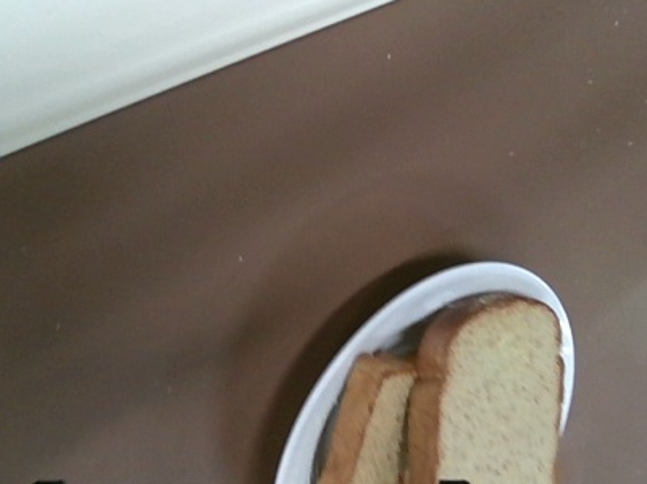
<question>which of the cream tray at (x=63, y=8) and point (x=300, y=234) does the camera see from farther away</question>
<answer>Point (x=300, y=234)</answer>
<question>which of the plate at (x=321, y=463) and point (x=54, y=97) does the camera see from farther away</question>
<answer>The plate at (x=321, y=463)</answer>
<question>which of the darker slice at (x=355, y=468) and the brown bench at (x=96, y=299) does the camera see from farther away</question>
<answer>The darker slice</answer>
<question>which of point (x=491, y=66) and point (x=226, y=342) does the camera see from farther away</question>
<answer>Point (x=491, y=66)</answer>
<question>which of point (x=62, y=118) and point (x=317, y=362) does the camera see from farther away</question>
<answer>Point (x=317, y=362)</answer>
